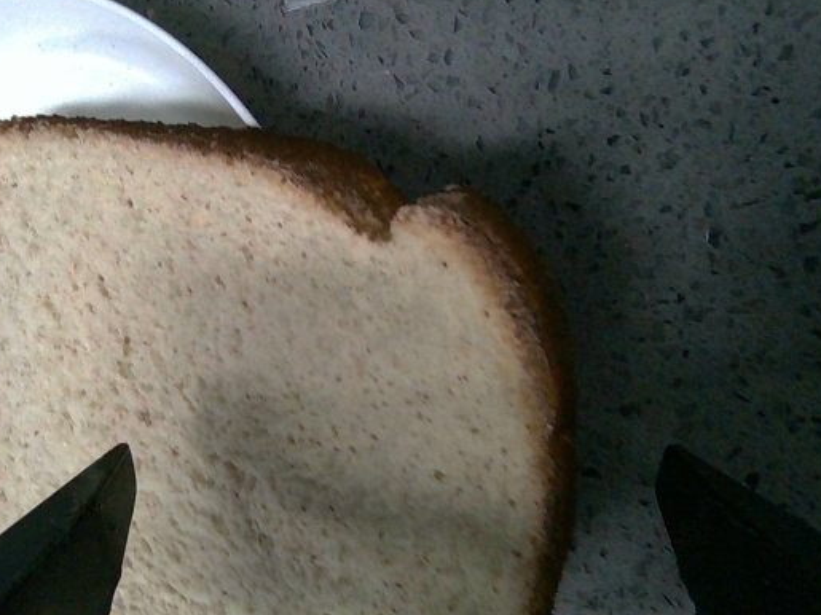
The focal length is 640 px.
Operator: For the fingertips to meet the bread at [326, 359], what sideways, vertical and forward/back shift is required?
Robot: Left by 0.9 cm; up by 1.5 cm; forward by 0.7 cm.
